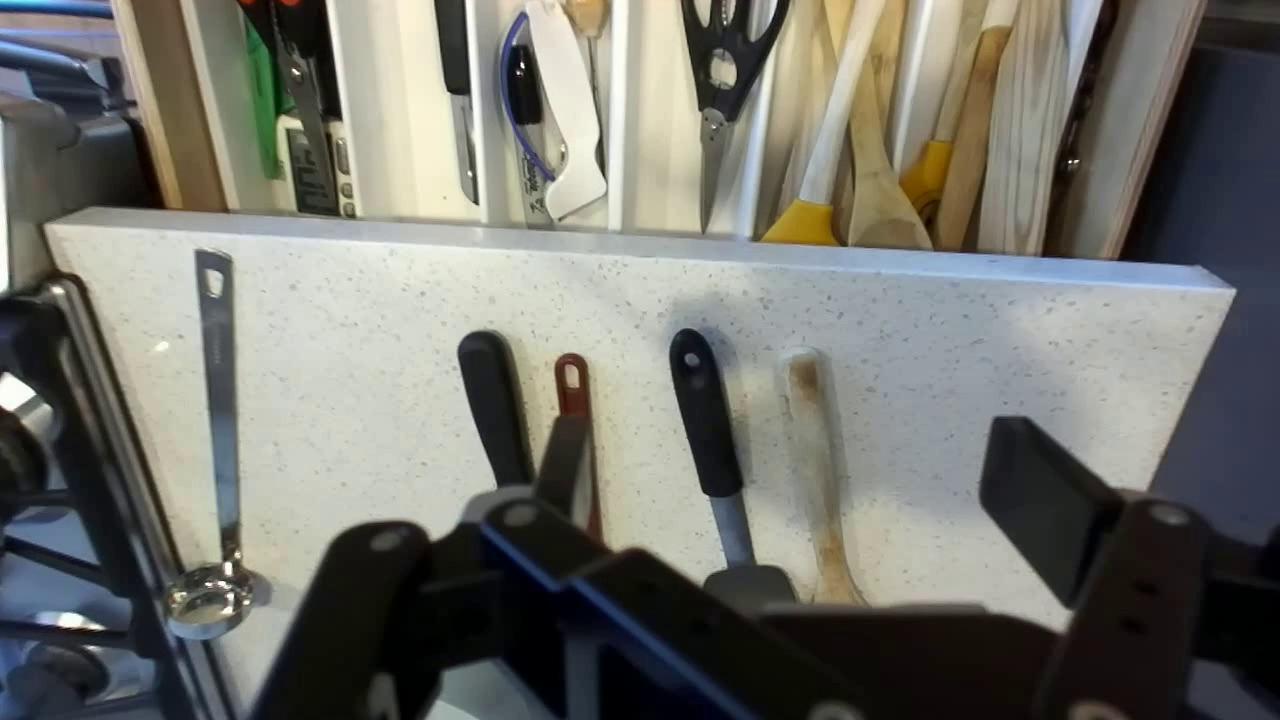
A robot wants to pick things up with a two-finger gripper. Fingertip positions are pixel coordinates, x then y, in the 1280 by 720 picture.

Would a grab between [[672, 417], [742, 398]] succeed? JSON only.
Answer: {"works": true}

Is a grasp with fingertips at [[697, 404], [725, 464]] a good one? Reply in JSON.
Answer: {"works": false, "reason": "too_narrow"}

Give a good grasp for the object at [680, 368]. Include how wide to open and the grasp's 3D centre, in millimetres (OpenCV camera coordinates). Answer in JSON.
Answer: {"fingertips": [[674, 440], [749, 429]], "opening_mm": 47, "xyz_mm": [41, 45, 454]}

